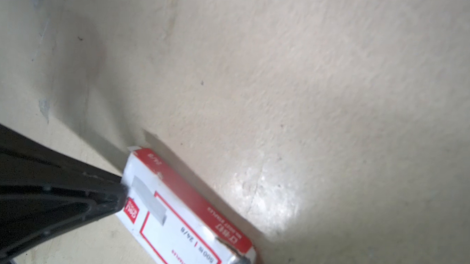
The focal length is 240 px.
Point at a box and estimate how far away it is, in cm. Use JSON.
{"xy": [192, 241], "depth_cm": 10.1}
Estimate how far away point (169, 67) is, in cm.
11.0
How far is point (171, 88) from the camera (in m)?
0.111
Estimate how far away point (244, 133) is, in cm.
9.6
